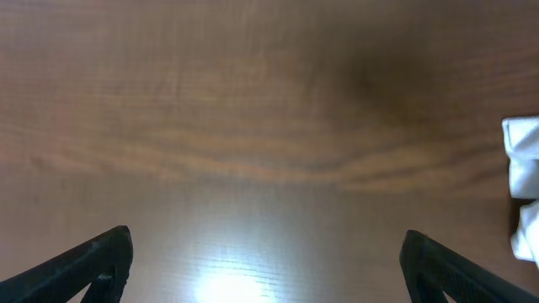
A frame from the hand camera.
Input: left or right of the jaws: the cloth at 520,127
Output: Right
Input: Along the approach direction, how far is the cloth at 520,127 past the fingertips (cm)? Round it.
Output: 14 centimetres
